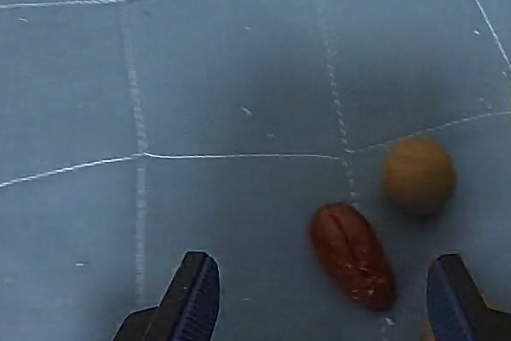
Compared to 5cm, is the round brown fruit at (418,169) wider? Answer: nope
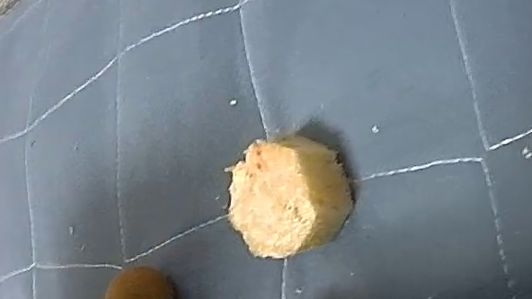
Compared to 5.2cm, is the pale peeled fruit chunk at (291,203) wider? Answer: nope
